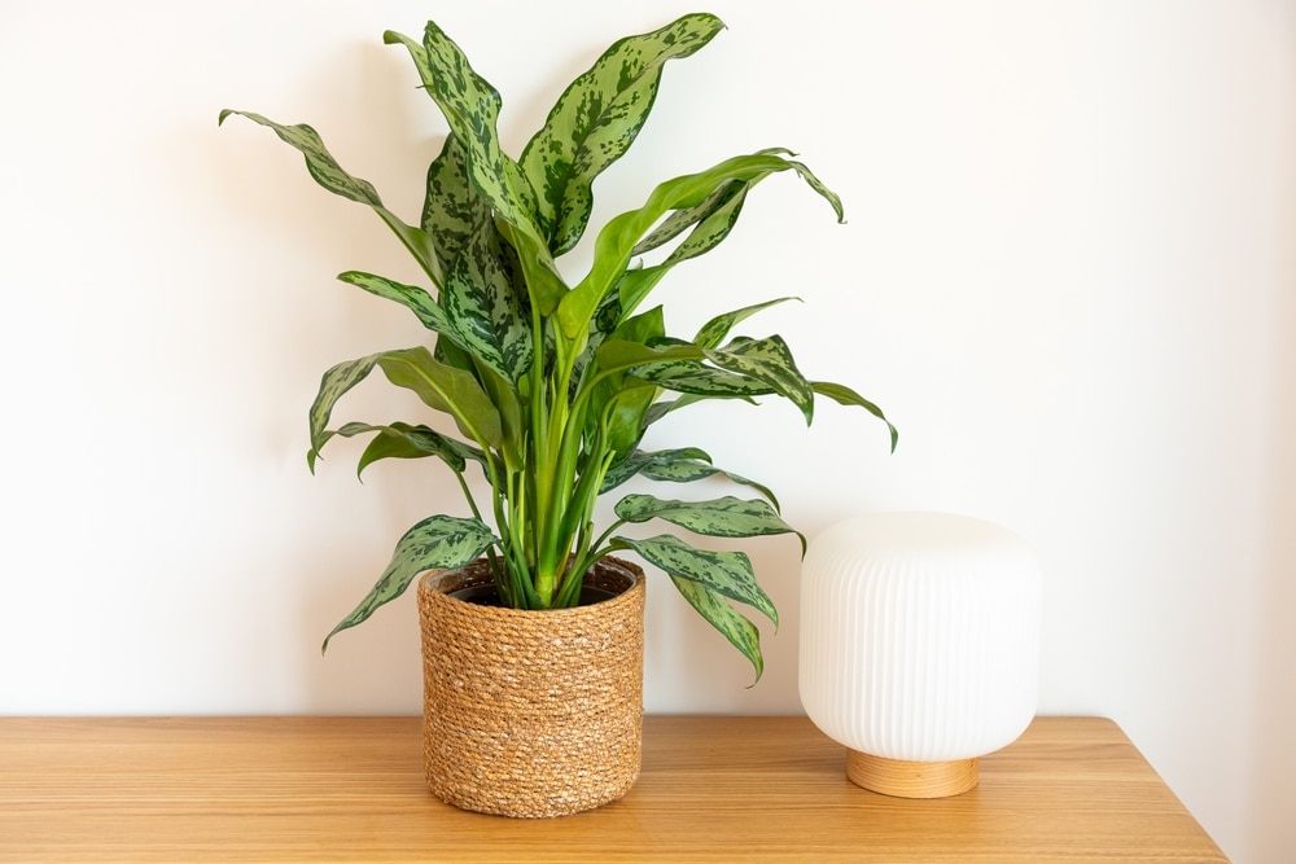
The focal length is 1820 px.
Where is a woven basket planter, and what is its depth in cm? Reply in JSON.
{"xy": [533, 694], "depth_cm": 142.0}
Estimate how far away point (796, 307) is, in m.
1.610
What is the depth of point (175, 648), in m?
1.653
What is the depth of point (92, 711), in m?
1.664
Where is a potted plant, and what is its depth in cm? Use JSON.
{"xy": [557, 403], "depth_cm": 143.6}
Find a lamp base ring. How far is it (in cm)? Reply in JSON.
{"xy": [910, 776], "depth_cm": 148.3}
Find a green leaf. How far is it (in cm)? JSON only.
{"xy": [648, 218], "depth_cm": 135.3}
